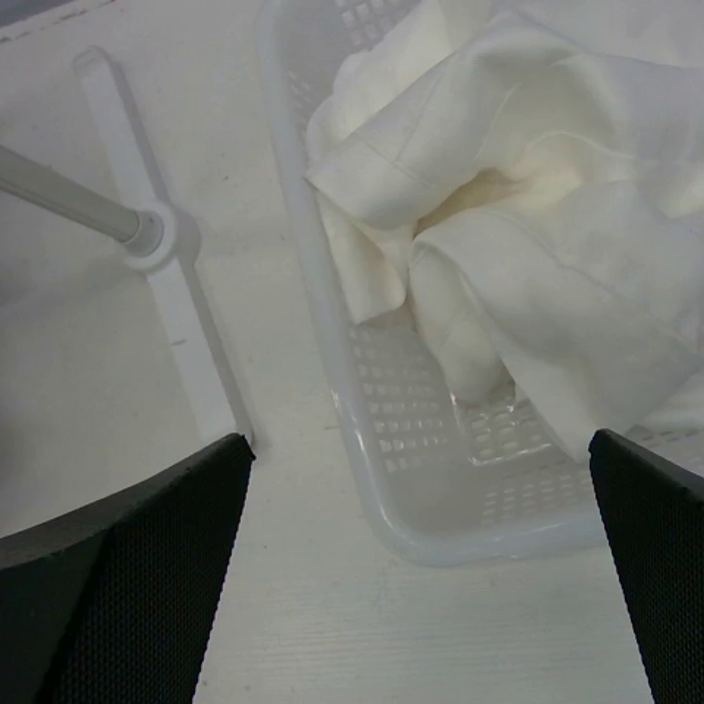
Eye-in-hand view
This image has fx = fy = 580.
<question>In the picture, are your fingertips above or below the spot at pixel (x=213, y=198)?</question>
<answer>below</answer>
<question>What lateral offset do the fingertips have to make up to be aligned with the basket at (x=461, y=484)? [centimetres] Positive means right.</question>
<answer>2.2</answer>
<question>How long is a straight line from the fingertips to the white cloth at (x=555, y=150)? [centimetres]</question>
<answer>19.8</answer>
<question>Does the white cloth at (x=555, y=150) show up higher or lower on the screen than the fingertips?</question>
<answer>higher</answer>
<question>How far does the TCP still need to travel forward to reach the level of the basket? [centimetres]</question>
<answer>7.9</answer>
